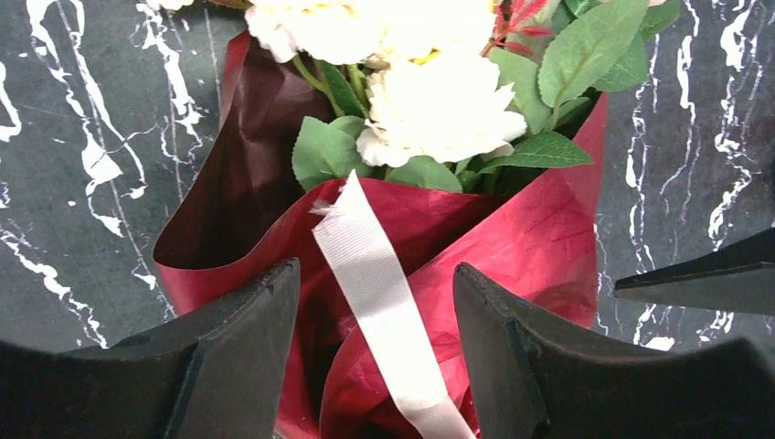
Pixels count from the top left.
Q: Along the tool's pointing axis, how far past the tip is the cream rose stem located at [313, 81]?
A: Around 0.084m to go.
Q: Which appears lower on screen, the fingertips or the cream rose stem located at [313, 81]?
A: In the 2D image, the fingertips appear lower than the cream rose stem located at [313, 81].
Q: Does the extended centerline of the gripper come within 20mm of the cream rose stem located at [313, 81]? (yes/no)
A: no
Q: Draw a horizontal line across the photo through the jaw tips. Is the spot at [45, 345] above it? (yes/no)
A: No.
